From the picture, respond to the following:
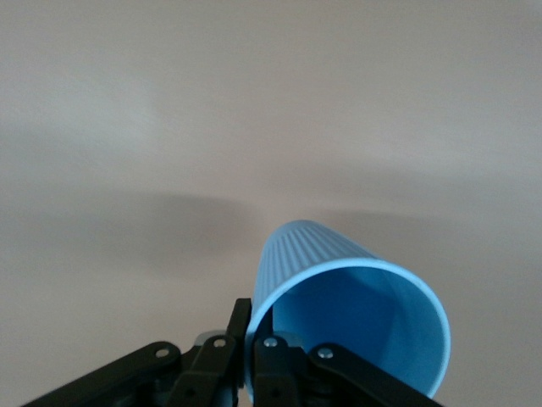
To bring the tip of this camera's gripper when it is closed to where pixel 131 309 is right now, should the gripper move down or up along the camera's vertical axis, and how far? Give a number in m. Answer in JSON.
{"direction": "down", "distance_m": 0.042}

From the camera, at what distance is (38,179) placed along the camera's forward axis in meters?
0.307

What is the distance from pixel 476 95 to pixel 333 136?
0.479ft

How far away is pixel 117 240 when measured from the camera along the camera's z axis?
321mm

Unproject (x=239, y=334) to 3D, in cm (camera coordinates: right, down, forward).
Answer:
(-1.3, 5.0, 12.8)

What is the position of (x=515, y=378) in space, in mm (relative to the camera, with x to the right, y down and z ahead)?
(278, 197, 375)

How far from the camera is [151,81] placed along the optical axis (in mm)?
298

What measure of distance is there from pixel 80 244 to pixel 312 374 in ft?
0.965

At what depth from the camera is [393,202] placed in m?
0.331

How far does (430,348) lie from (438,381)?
1.2cm

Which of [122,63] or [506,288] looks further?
[506,288]

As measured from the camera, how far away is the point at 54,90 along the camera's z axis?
0.965 ft

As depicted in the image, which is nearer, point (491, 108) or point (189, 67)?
point (189, 67)

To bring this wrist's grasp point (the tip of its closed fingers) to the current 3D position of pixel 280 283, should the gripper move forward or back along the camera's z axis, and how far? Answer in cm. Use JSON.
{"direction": "back", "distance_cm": 4.8}

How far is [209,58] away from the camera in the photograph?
0.297 metres

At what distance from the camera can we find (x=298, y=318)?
0.219m

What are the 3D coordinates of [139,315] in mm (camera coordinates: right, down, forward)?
(-138, 112, 336)

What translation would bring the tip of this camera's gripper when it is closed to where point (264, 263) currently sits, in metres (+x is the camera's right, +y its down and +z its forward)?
(0.005, -0.031, 0.018)

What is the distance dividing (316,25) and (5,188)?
0.327 metres

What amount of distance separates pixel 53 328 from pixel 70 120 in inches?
8.27

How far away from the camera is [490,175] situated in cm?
33.2

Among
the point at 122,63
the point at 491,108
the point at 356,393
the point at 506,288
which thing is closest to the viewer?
the point at 356,393

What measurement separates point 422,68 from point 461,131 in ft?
0.240

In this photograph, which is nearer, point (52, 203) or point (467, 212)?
point (52, 203)

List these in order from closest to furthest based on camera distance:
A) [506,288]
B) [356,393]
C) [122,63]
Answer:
[356,393] < [122,63] < [506,288]

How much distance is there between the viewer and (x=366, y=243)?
0.337 metres

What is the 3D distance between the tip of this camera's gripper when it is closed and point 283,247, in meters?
0.045
